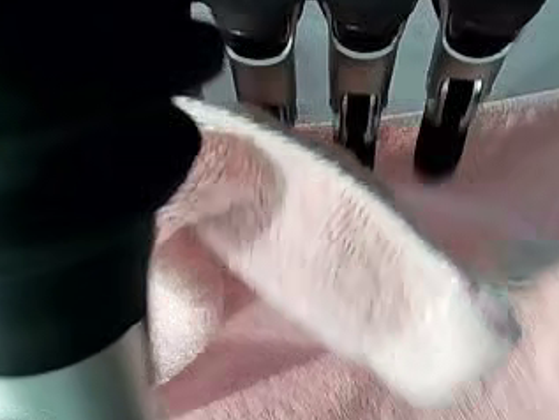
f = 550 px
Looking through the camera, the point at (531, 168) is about 29.4 centimeters away.
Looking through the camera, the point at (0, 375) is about 7.9 centimeters away.
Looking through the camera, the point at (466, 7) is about 10.3 centimeters away.
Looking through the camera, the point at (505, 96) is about 32.9 centimeters away.
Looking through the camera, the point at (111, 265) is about 7.3 centimeters away.
